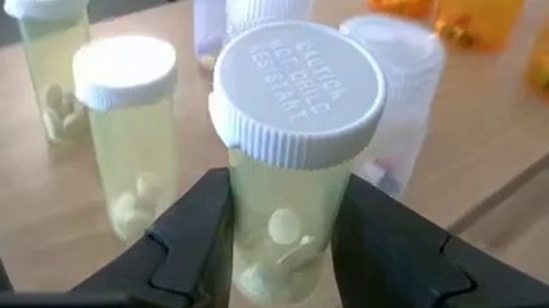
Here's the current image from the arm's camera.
[request] Taking the translucent yellow-green bottle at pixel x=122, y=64 as the fixed target, in which direction, right or left, must the white cap at pixel x=296, y=100 travel within the frame?
[reply] left
[request] hey, quick one: if someone slid the translucent yellow-green bottle over to the white cap at pixel x=296, y=100, would it be getting closer to the camera or farther from it?
[reply] closer
[request] Hey, quick question: would the translucent yellow-green bottle be too wide for the gripper if the fingers open to 5 centimeters?
[reply] nope
[request] In this gripper camera view, is the white cap at pixel x=296, y=100 narrow enough to fit between fingers that open to 1 centimeter?
[reply] nope
